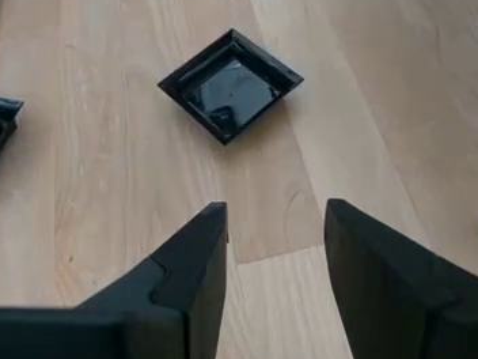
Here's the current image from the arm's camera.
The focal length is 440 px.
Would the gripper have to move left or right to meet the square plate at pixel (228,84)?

Left.

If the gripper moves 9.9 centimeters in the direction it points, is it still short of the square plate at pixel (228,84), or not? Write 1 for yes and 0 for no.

1

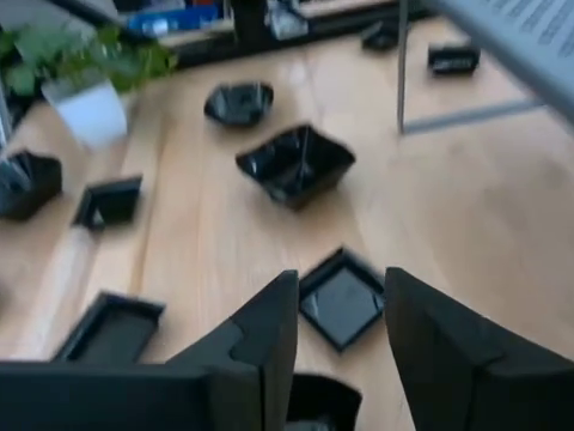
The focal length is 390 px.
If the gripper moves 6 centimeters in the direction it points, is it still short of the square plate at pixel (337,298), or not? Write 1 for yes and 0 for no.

1

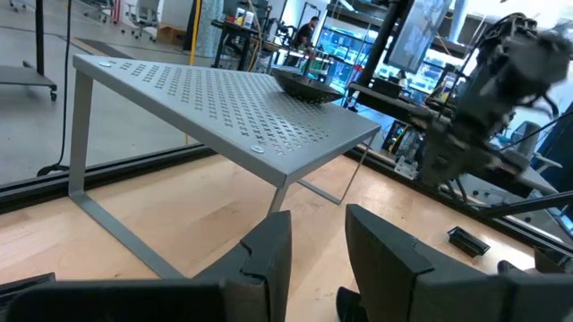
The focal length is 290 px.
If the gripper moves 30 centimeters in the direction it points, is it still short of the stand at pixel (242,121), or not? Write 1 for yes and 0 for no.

0

